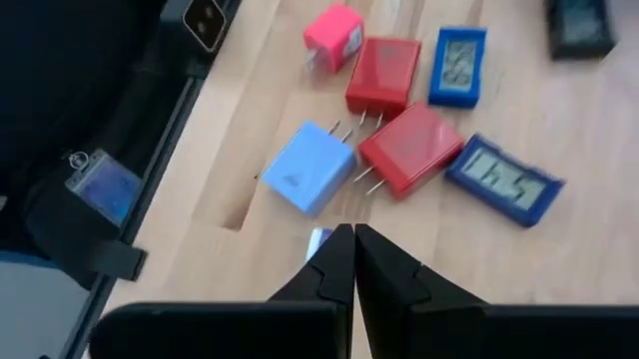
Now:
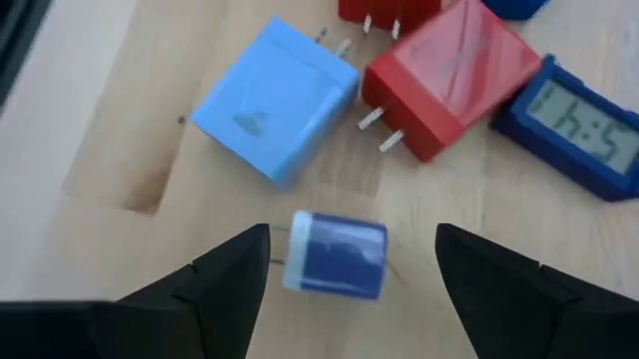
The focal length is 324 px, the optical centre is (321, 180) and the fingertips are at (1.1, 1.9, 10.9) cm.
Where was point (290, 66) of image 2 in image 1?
[314, 148]
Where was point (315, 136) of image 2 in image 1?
[328, 186]
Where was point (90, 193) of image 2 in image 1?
[205, 218]
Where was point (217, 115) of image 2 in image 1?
[275, 175]
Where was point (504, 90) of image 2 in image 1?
[438, 159]
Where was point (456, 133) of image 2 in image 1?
[407, 184]
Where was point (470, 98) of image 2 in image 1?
[418, 163]
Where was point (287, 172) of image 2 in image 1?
[313, 207]
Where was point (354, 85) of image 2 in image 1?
[352, 156]
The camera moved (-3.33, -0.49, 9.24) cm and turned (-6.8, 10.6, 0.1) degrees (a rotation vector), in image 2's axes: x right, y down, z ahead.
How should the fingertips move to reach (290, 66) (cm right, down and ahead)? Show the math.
Match in image 1: (314, 148)
Lens distortion: small
Corrected for the turn = (314, 148) rotated by (6.8, -10.6, -0.1) degrees = (252, 107)
Disparity in y = 107 - 66 = 41 px
Pixels from centre = 107 - 180 = -73 px
Depth = (focal length * move down - pixels from centre * move ahead) / disparity = (324 * (-0.49) - (-73) * 9.24) / 41 = (-158.76 - (-674.52)) / 41 = 515.76 / 41 = 12.6 cm
Right of the camera = (x - centre x) * depth / focal length = (290 - 321) * 12.6 / 324 = -1.2 cm
Down from the camera = (y - centre y) * depth / focal length = (66 - 180) * 12.6 / 324 = -4.4 cm
From the fingertips = (right, down, depth) - fingertips = (-1.2, -4.4, 12.6) - (1.1, 1.9, 10.9) = (-2.3, -6.3, 1.7) cm
Between the fingers? no
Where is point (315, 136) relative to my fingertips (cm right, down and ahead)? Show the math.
Match in image 1: (328, 186)
Lens distortion: small
Corrected for the turn = (328, 186) rotated by (6.8, -10.6, -0.1) degrees = (267, 147)
Disparity in x = 267 - 315 = -48 px
Pixels from centre = 267 - 321 = -54 px
Depth = (focal length * move right - pixels from centre * move ahead) / disparity = (324 * (-3.33) - (-54) * 9.24) / (-48) = (-1078.92 - (-498.96)) / (-48) = -579.96 / (-48) = 12.1 cm
Right of the camera = (x - centre x) * depth / focal length = (315 - 321) * 12.1 / 324 = -0.2 cm
Down from the camera = (y - centre y) * depth / focal length = (136 - 180) * 12.1 / 324 = -1.6 cm
From the fingertips = (right, down, depth) - fingertips = (-0.2, -1.6, 12.1) - (1.1, 1.9, 10.9) = (-1.3, -3.5, 1.2) cm
Between the fingers? no
